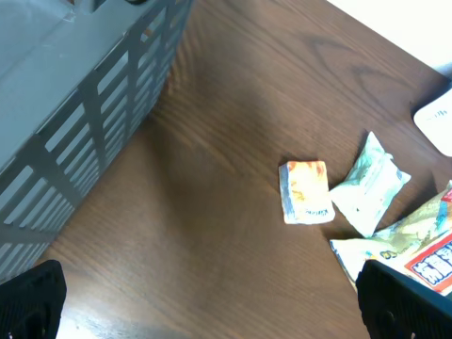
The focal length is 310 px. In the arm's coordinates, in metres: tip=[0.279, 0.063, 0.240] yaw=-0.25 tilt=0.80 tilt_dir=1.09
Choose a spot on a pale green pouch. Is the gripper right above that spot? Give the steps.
Pale green pouch: at (363, 194)
Going straight down, the gripper lands at: (151, 272)
Offset right in the picture ≈ 0.246 m
Offset up in the picture ≈ 0.094 m
Picture right, in the arm's axes = (cos(yaw), sin(yaw)) = (cos(-0.25), sin(-0.25)) = (0.969, -0.247)
Picture up, in the arm's axes = (-sin(yaw), cos(yaw)) = (0.247, 0.969)
Move = offset right × picture right + offset up × picture up = 0.246 × (0.969, -0.247) + 0.094 × (0.247, 0.969) = (0.262, 0.030) m
Goal = tip + move = (0.279, 0.063) + (0.262, 0.030) = (0.541, 0.093) m
Length of the move = √(0.262² + 0.030²) = 0.264 m
Lined up (within 0.02 m)? 0.264 ≥ 0.02, so no
